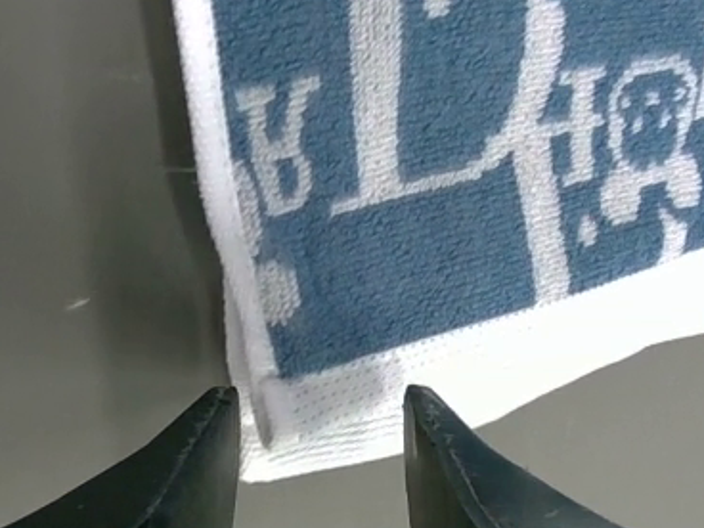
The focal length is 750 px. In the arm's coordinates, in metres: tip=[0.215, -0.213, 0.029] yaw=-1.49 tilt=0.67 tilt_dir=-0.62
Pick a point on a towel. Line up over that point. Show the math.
Towel: pixel (544, 111)
Where the gripper would land: (293, 380)
Error right in the image ≈ 0.059 m
Error up in the image ≈ 0.051 m
Image right, in the arm's axes = (cos(yaw), sin(yaw)) = (cos(-1.49), sin(-1.49)) = (0.081, -0.997)
Image up, in the arm's axes = (-sin(yaw), cos(yaw)) = (0.997, 0.081)
Move = error right · image right + error up · image up = 0.059 · (0.081, -0.997) + 0.051 · (0.997, 0.081) = (0.056, -0.055) m
Goal = tip + move = (0.215, -0.213) + (0.056, -0.055) = (0.271, -0.268) m
Length of the move = √(0.056² + (-0.055)²) = 0.078 m
Lined up before moving (within 0.02 m)? 0.078 ≥ 0.02, so no
